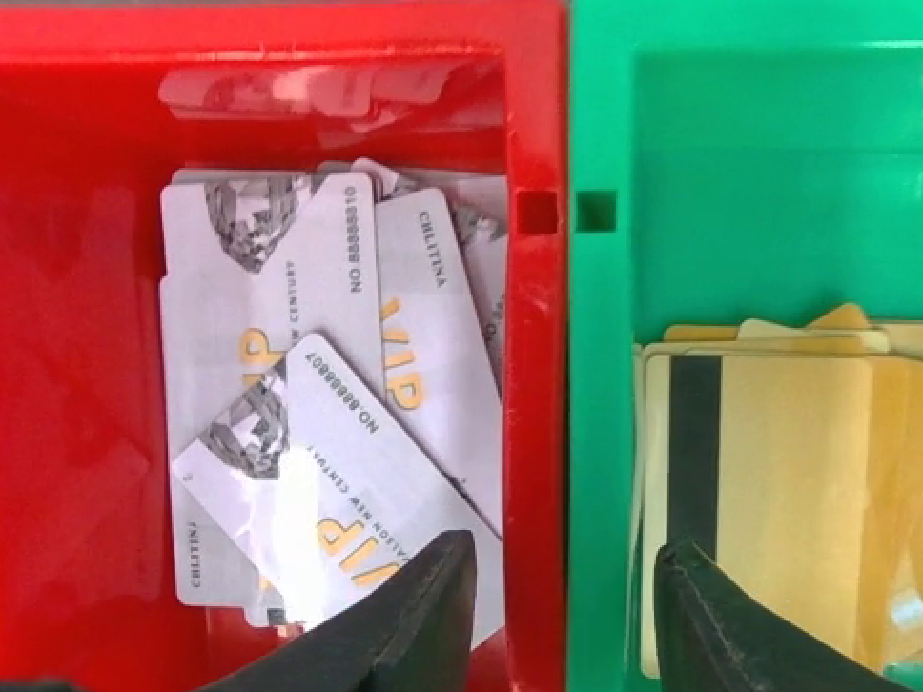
> Range to the red plastic bin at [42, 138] (centimetres)? Just the number.
16.3
> Where is the red plastic bin left-right relative to the gripper fingers, and how far (centimetres)?
10.3 to the left
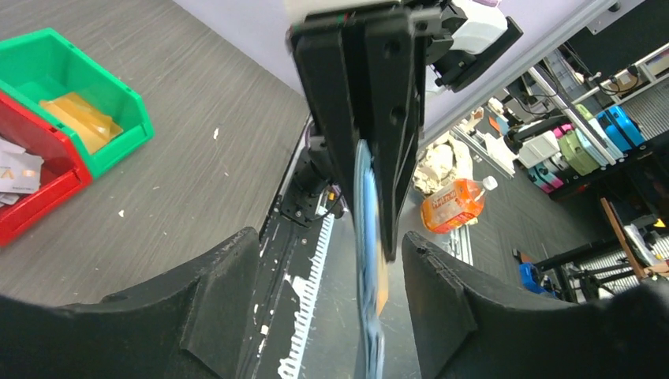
> Range to the red plastic bin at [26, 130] (centimetres)? Just the number.
39.7
> Where is the red plastic bin left-right relative to the gripper fingers, and how far (centimetres)?
36.0 to the left
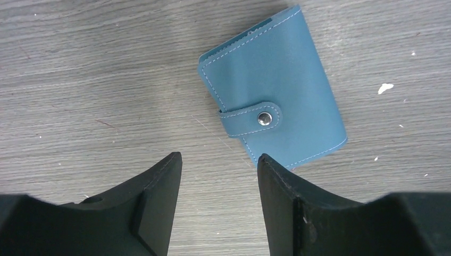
> Range to the card holder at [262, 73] (centimetres)? Just the number.
14.9
> Where is the card holder left-right relative to the gripper fingers, and how far (centimetres)?
2.9 to the right
